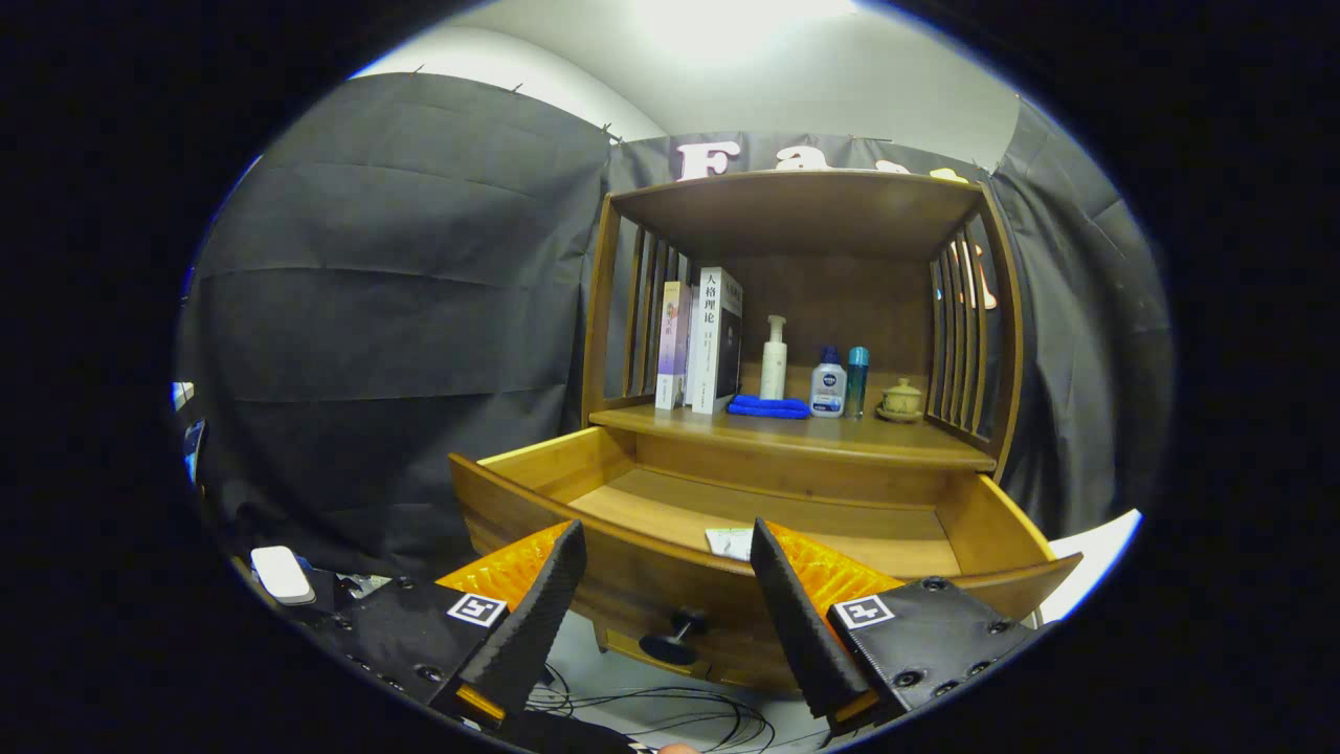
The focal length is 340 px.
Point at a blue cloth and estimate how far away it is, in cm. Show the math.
Location: (783, 409)
Opposite edges: (731, 403), (808, 410)
Span in pixels = sqrt((808 - 731)^2 + (410 - 403)^2) = 77 px
Actual span: about 12.9 cm
Depth = focal length * actual span / span in pixels = 340 * 12.9 / 77 = 57.0 cm
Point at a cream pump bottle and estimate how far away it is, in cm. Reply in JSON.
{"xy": [775, 349], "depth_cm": 59.3}
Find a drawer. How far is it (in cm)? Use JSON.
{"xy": [923, 522], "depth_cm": 33.7}
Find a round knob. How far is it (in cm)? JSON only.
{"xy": [691, 621], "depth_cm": 17.1}
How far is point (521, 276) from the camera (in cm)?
92.8
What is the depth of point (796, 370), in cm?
68.3
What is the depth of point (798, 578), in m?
0.092
